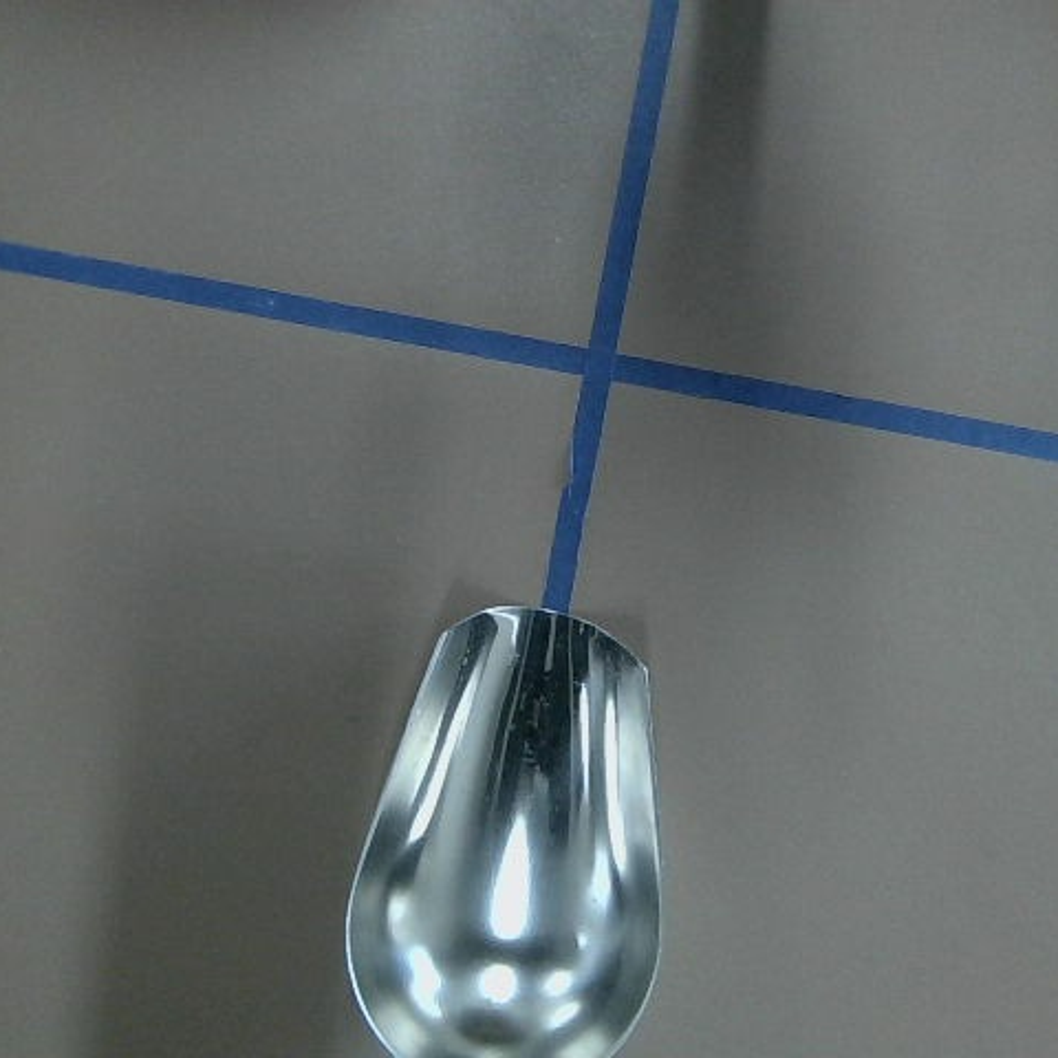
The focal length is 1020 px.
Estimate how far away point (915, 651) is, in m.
0.357
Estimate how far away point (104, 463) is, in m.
0.354
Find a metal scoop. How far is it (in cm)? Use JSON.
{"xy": [503, 902], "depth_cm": 31.9}
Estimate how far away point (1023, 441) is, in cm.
36.2
